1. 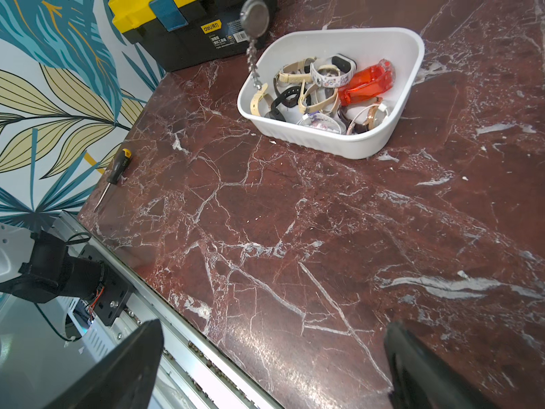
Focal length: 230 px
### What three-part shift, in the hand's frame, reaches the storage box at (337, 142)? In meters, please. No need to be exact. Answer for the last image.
right by 0.08m, up by 0.02m, forward by 0.22m

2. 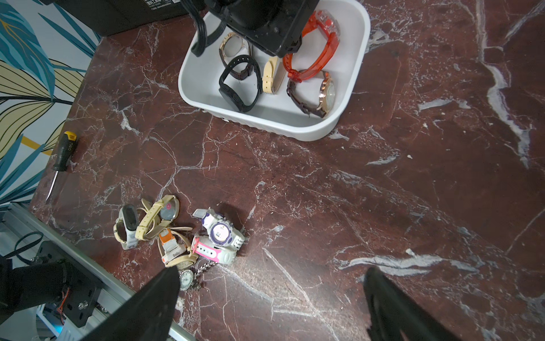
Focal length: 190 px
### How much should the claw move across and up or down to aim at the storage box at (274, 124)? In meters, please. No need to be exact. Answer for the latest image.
right by 0.01m, up by 0.03m

